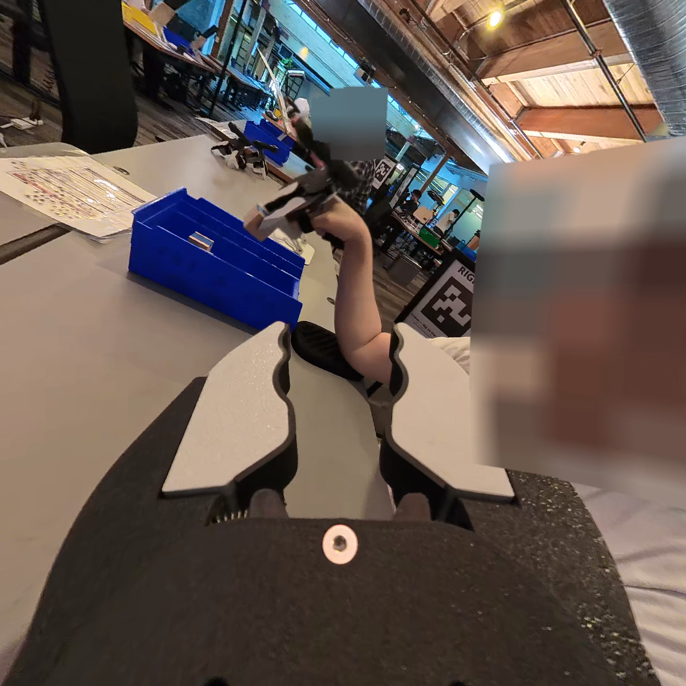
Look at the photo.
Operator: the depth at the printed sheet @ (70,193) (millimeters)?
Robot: 519 mm
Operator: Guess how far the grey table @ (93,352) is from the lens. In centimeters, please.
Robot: 33.9 cm
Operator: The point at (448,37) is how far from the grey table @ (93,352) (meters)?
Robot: 6.539 m
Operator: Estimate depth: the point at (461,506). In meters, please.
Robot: 0.060 m
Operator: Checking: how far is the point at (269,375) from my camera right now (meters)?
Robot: 0.093 m
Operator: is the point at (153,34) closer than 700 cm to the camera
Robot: yes
